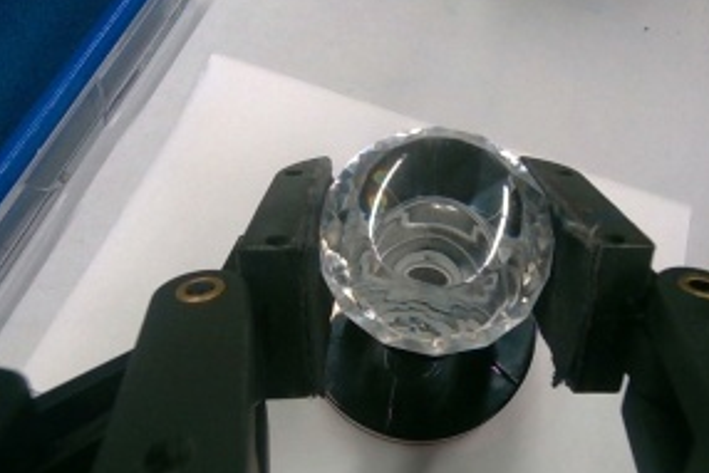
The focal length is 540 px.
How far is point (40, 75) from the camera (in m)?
0.144
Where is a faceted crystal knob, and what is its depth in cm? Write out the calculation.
Pixel: (435, 221)
Edges: (436, 130), (436, 355)
Apparent size = 355 − 130 = 225 px
Real size ≈ 4.0 cm
Depth = focal length × real size / apparent size = 540 × 4.0 / 225 = 9.6 cm
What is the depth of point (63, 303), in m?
0.133
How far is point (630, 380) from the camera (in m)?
0.081
